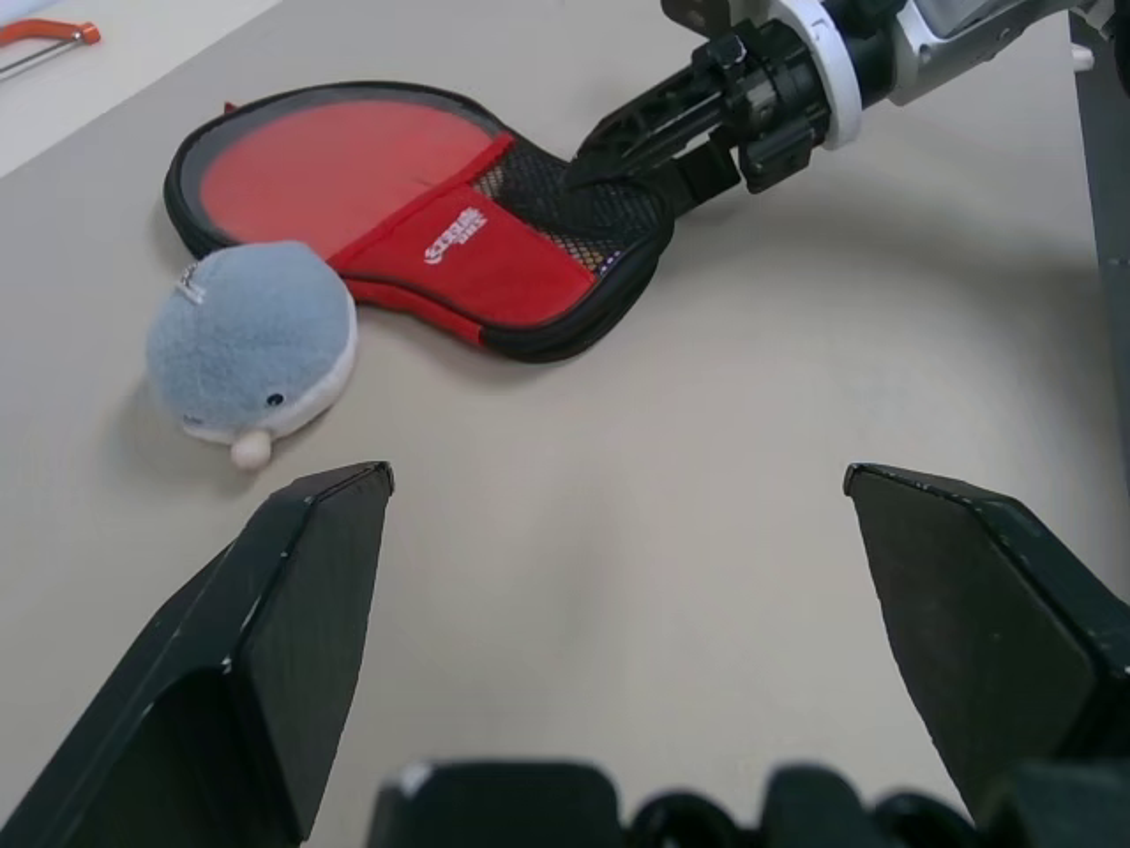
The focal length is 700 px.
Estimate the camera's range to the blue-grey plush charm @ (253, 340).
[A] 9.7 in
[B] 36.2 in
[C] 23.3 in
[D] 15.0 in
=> A
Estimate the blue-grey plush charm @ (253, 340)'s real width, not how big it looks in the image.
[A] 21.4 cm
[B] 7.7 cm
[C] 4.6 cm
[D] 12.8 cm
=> B
